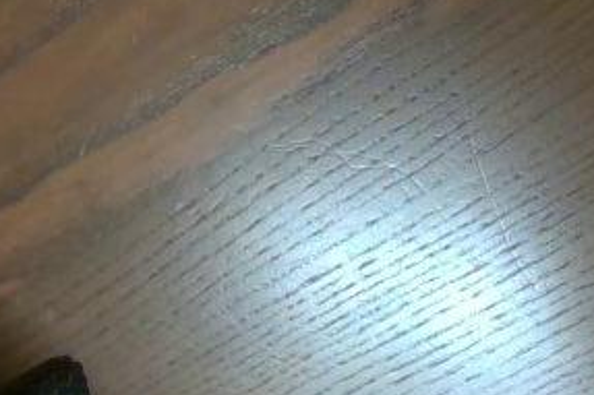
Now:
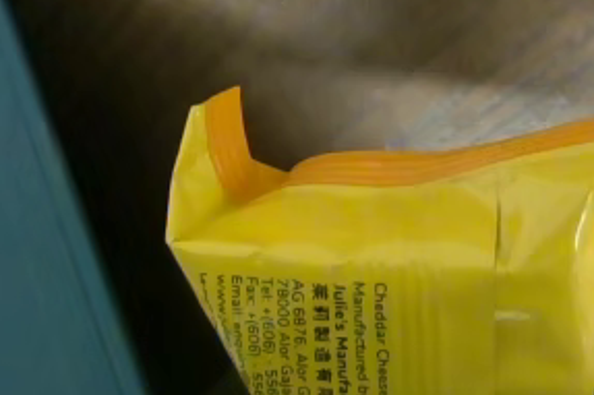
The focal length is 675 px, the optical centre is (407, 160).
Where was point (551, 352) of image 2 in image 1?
moved
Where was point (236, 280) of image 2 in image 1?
out of view
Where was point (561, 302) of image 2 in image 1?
moved
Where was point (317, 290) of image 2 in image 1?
out of view
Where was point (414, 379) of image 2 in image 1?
out of view
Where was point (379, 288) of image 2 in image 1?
out of view
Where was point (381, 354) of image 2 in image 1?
out of view
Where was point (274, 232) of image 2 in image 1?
out of view
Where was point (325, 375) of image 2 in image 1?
out of view
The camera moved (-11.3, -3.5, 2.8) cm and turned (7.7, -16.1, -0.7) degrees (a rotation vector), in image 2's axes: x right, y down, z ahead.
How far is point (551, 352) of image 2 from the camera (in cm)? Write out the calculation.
In image 1: it moved, so can't triangulate
Depth ≈ 7.6 cm
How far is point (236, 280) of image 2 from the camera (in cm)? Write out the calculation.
In image 1: out of view, so can't triangulate
Depth ≈ 7.7 cm
